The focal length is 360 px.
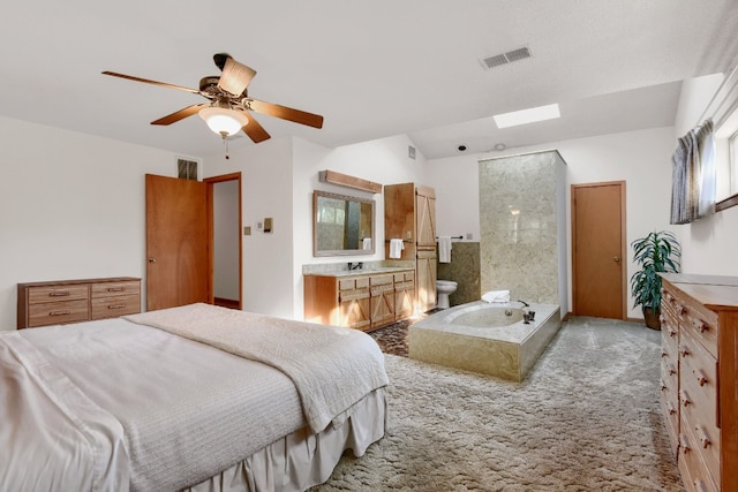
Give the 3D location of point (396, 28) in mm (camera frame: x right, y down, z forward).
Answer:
(168, -1351, 2238)

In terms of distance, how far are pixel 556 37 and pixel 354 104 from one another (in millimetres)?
1722

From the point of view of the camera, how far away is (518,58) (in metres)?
2.59

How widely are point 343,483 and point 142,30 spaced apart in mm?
2832

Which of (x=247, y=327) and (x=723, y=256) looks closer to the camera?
(x=247, y=327)

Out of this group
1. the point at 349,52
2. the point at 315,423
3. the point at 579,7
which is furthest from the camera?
the point at 349,52

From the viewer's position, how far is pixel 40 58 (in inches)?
100

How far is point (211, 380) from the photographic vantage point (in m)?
1.38

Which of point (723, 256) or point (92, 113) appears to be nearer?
point (723, 256)

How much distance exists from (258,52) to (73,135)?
9.82 ft

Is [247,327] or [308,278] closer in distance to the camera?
[247,327]

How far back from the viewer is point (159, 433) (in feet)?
3.60

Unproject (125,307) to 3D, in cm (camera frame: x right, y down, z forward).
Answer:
(-278, 70, 412)

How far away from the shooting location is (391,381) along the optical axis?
3023 mm

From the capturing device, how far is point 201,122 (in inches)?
153

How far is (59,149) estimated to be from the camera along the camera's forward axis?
3.95m

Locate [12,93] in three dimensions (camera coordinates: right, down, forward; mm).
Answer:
(-3071, -1310, 3107)

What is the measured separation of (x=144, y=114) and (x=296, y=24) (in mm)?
2272

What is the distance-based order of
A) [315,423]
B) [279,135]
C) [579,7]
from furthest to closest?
[279,135], [579,7], [315,423]

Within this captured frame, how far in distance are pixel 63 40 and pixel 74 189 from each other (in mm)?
2288

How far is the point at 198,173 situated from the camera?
531 cm

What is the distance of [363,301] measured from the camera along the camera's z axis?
4.72m

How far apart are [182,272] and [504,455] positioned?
456 cm
